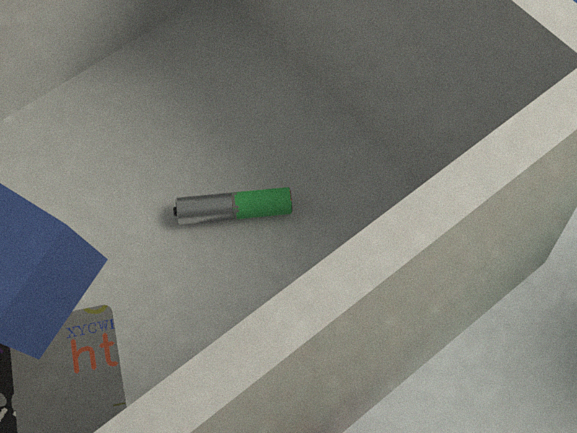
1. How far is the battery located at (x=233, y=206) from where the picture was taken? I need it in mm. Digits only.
352
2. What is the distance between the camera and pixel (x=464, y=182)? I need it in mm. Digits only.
233
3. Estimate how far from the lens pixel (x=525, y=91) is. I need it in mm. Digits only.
282
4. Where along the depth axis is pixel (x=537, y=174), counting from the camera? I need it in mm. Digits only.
248
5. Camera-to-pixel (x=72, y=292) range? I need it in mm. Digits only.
279
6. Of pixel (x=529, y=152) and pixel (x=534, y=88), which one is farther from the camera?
pixel (x=534, y=88)
